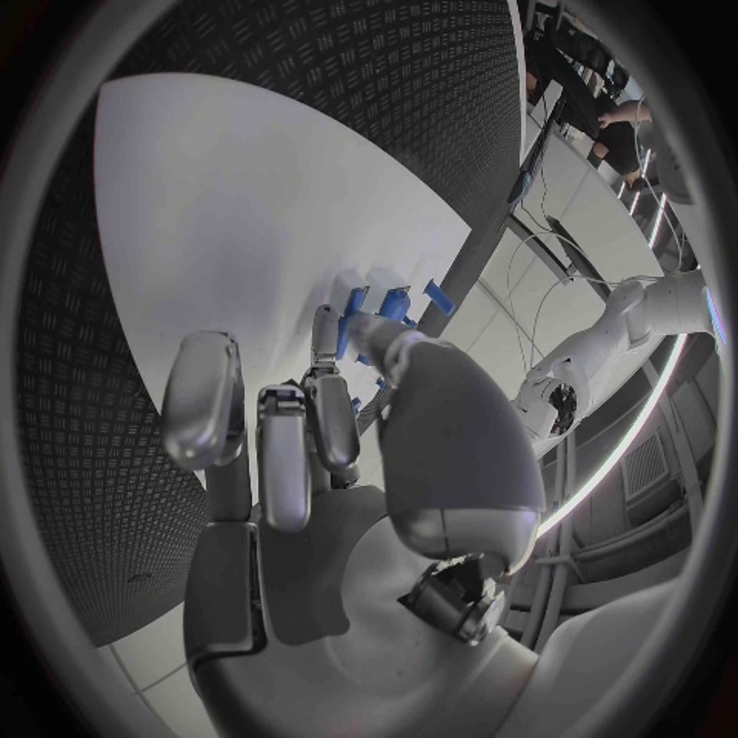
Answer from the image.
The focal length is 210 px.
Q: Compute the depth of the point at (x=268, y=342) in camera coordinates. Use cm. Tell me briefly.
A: Seen from the camera, the point at (x=268, y=342) lies at a depth of 11.1 cm.
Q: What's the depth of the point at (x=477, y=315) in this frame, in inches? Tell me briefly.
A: The point at (x=477, y=315) is at a depth of 58.2 in.
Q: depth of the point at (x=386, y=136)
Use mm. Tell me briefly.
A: The point at (x=386, y=136) lies at roughly 82 mm from the camera.
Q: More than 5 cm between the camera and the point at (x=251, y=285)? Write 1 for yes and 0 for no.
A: 1
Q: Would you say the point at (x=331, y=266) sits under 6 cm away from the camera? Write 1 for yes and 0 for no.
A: 0
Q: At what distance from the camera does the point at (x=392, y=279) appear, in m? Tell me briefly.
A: Looking through the camera, the point at (x=392, y=279) is about 0.165 m away.
